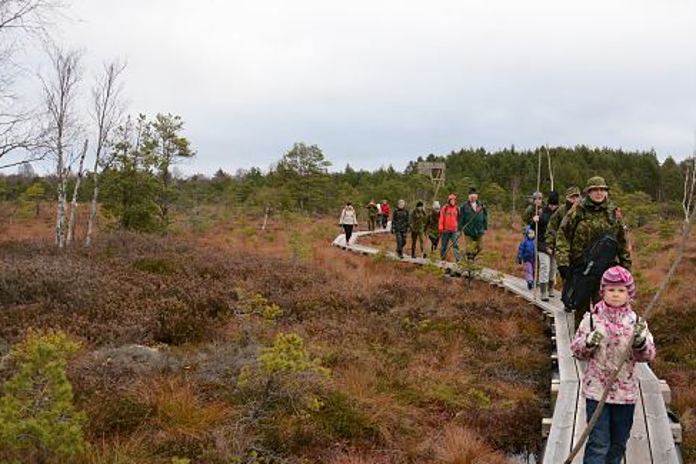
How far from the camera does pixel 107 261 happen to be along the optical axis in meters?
12.5

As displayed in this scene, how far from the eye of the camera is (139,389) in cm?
595

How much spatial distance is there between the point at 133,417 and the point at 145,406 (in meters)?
0.17

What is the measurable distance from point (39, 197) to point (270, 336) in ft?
115

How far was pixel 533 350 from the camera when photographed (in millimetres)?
8779

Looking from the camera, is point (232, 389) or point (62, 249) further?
point (62, 249)

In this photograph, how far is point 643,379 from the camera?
20.7 feet

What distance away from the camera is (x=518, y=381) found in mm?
7657

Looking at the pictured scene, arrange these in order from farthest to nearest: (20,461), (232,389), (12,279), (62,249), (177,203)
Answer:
(177,203), (62,249), (12,279), (232,389), (20,461)

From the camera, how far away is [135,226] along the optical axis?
19.4 m

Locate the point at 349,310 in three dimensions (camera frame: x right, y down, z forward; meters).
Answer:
(0.04, 1.43, 10.37)

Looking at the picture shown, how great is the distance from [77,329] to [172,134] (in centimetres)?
1370

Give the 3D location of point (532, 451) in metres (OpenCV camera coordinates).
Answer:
(1.99, 2.38, 6.03)

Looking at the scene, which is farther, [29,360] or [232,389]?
[232,389]

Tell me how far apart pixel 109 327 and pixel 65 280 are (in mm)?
2276

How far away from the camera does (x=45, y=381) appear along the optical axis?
443cm

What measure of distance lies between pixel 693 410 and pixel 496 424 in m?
2.43

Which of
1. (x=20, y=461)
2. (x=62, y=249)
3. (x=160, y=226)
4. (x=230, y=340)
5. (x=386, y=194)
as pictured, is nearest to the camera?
(x=20, y=461)

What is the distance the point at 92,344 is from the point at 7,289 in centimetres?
286

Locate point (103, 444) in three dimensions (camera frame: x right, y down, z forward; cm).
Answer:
(-202, 177, 490)

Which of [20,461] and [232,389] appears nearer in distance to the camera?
[20,461]

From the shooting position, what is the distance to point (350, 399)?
6505mm

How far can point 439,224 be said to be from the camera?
1495cm
